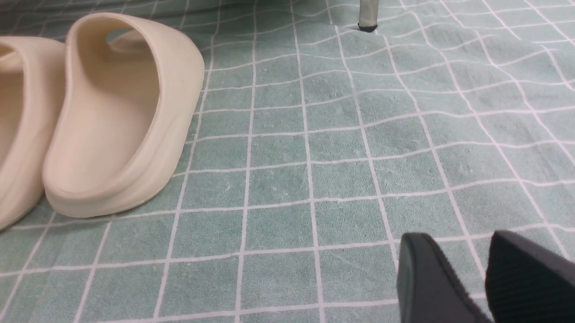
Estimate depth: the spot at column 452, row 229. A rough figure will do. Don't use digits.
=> twenty-six centimetres
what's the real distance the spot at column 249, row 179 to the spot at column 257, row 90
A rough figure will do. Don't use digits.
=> eleven centimetres
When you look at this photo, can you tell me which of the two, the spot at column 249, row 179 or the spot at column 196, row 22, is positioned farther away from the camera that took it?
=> the spot at column 196, row 22
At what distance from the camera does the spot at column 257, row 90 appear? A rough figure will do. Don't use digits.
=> thirty-eight centimetres
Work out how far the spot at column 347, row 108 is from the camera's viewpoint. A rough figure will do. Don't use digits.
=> thirty-five centimetres
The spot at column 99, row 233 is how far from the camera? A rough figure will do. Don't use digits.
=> twenty-seven centimetres
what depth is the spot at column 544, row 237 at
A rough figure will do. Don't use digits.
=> twenty-five centimetres
